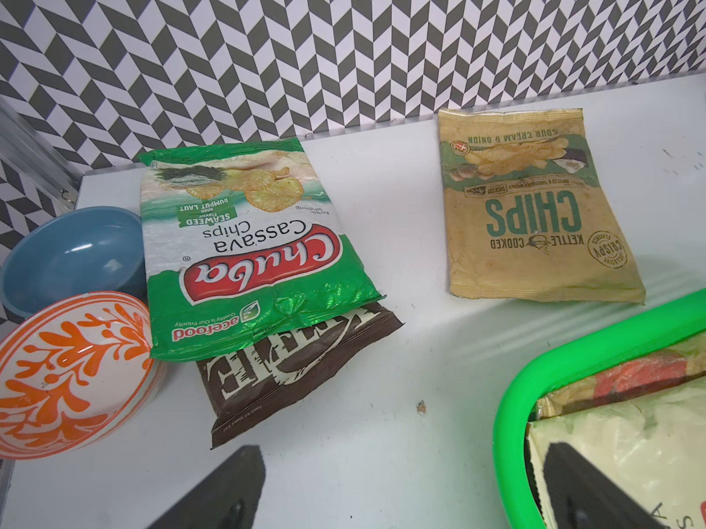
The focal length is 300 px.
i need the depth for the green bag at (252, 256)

30.9 centimeters

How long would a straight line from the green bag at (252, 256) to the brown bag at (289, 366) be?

11.0 centimeters

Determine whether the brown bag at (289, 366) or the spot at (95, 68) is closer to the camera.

the brown bag at (289, 366)

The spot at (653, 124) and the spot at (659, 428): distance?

51.9 centimeters

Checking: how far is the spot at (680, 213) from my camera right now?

34.4 centimeters

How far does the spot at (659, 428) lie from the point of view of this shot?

16.2 centimeters

